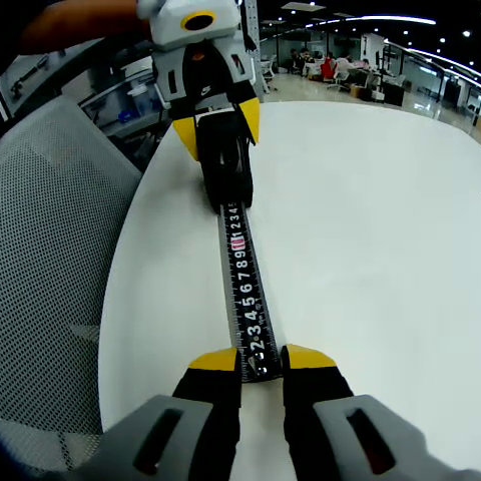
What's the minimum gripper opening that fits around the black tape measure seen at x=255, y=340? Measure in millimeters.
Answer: Just about 24 millimeters.
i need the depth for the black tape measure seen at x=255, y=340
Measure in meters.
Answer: It's about 0.116 meters away.
